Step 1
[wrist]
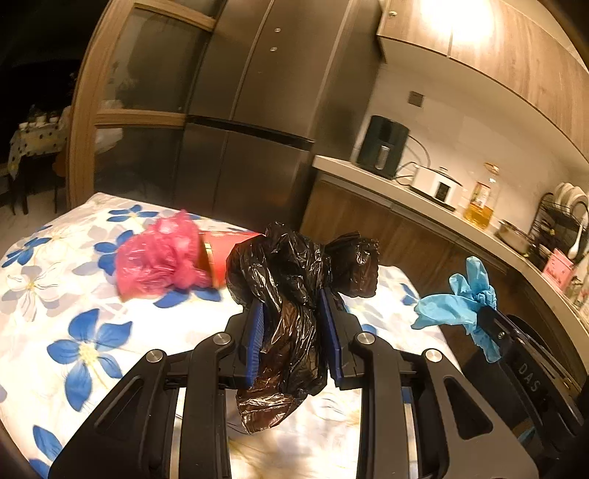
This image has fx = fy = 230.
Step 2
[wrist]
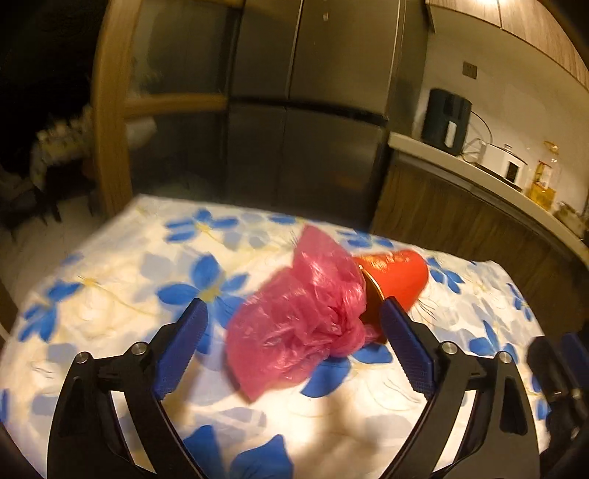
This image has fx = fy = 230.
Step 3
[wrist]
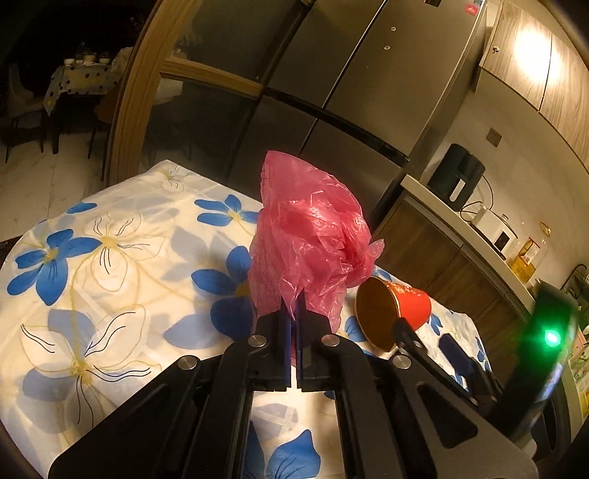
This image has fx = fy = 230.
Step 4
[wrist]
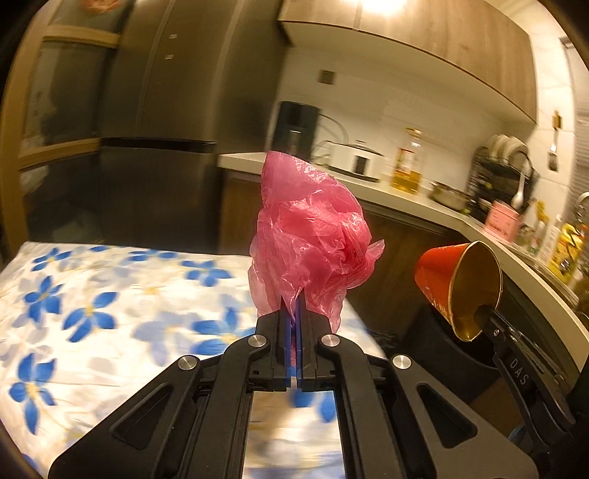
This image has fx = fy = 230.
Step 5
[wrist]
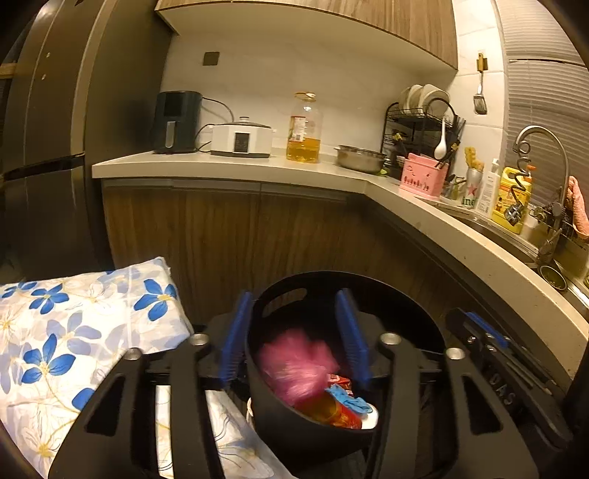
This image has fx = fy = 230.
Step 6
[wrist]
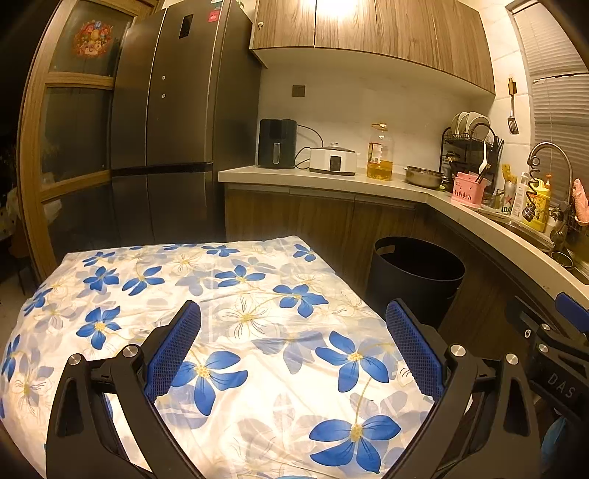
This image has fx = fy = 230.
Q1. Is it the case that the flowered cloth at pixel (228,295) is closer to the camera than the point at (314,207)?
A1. yes

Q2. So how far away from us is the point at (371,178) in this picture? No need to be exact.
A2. Estimated at 49 inches.

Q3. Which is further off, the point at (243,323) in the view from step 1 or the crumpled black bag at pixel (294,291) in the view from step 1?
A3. My answer is the crumpled black bag at pixel (294,291) in the view from step 1.

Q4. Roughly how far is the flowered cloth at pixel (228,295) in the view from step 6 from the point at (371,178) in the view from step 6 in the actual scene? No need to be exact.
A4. I get 44 inches.

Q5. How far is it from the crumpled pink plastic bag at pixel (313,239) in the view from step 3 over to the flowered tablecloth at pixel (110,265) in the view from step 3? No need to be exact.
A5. Approximately 6 inches.

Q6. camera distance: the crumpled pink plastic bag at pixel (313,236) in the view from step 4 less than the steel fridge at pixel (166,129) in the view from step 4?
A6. yes

